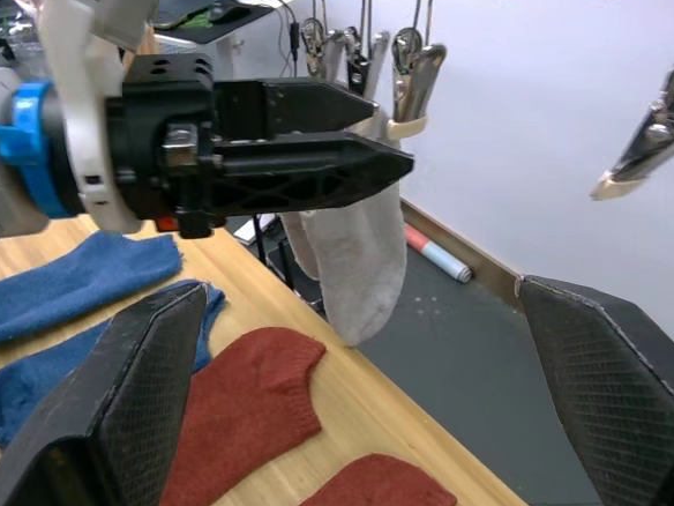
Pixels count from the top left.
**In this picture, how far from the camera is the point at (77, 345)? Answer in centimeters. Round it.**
~33 centimeters

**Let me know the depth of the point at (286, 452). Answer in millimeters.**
~281 millimeters

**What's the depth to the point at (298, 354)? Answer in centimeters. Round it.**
~33 centimeters

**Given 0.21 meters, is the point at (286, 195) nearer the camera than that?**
Yep

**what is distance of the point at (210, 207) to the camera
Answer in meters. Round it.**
~0.15 meters

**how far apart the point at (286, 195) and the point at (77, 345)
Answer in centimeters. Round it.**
~27 centimeters

